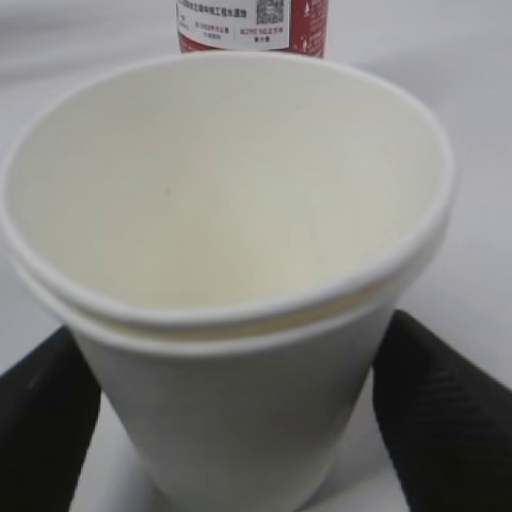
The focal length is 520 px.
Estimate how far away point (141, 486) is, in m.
0.124
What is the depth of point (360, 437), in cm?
13.2
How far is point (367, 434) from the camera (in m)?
0.133
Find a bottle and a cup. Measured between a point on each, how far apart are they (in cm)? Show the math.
Bottle: at (253, 26), depth ~ 20.5 cm
Cup: at (224, 216), depth ~ 12.7 cm
Gap across the image ~ 7.8 cm
Depth gap = 20.5 - 12.7 = 7.8 cm
Straight-line distance = sqrt(gap across the image**2 + depth gap**2) = sqrt(7.8**2 + 7.8**2) = 11.0 cm
